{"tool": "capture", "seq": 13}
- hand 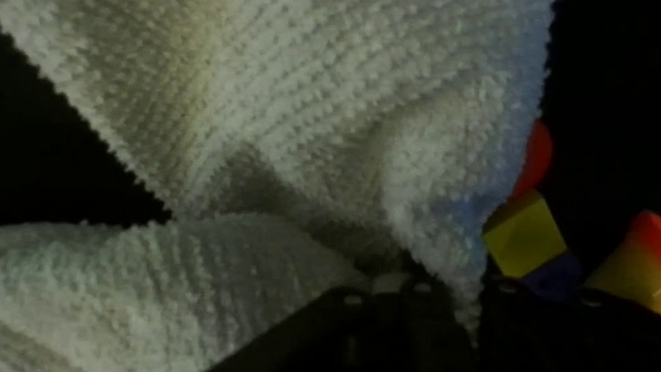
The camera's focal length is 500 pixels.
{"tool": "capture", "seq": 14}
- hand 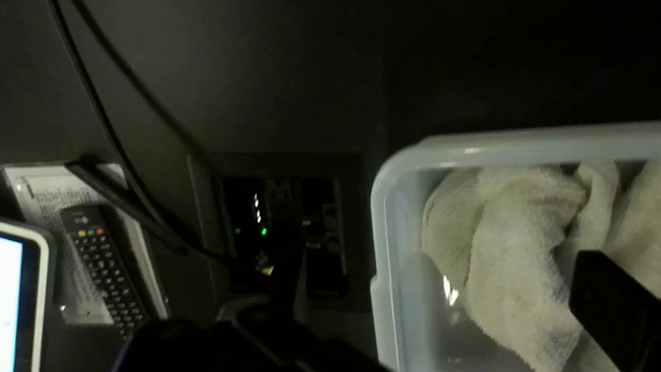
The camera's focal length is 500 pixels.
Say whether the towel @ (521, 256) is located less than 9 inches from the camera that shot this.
no
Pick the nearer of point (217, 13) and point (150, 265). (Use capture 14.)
Point (217, 13) is closest.
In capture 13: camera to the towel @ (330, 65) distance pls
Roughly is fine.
Somewhere near 5 inches.
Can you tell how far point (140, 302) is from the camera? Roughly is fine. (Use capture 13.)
It's roughly 5 inches from the lens.
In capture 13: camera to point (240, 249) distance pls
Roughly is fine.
About 5 inches.
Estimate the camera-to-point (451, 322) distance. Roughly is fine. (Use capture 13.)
About 4 inches from the camera.
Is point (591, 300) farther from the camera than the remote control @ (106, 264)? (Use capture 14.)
no
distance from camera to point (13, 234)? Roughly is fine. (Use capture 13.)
Estimated at 6 inches.
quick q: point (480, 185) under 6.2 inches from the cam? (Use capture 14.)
no
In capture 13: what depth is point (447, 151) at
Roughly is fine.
That's 5 inches.
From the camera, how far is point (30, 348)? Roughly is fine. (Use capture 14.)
I'd say 20 inches.
